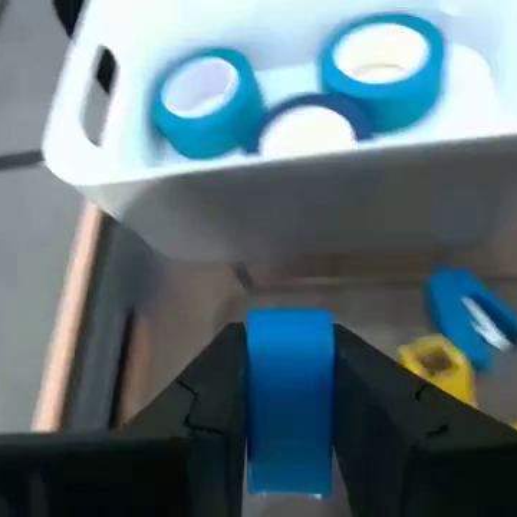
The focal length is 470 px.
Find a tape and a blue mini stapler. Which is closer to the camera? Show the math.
Tape: at (207, 102), depth ~ 24.5 cm
Blue mini stapler: at (474, 318), depth ~ 17.6 cm
Compare the depths: 17.6 < 24.5
Closer: blue mini stapler
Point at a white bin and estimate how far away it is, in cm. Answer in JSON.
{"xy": [408, 193], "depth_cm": 16.3}
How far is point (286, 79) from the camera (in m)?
0.265
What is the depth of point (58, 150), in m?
0.183
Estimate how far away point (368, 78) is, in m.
0.224
